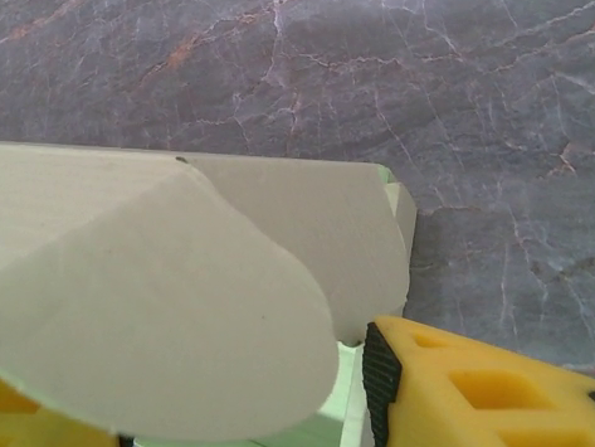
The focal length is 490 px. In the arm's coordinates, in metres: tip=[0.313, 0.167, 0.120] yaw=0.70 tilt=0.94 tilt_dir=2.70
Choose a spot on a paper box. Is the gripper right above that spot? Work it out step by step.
Paper box: at (169, 296)
Where the gripper would land: (253, 338)
Error right in the picture ≈ 0.010 m, after correcting for the viewing angle (in raw pixels, the point is left of the landing spot)
Error up in the picture ≈ 0.004 m
Picture right, in the arm's axes = (cos(yaw), sin(yaw)) = (cos(0.70), sin(0.70)) = (0.765, 0.644)
Picture up, in the arm's axes = (-sin(yaw), cos(yaw)) = (-0.644, 0.765)
Move = error right * picture right + error up * picture up = 0.010 * (0.765, 0.644) + 0.004 * (-0.644, 0.765) = (0.005, 0.010) m
Goal = tip + move = (0.313, 0.167) + (0.005, 0.010) = (0.318, 0.177) m
Distance to move = sqrt(0.005^2 + 0.010^2) = 0.011 m
Lined up (within 0.02 m)? 0.011 < 0.02, so yes
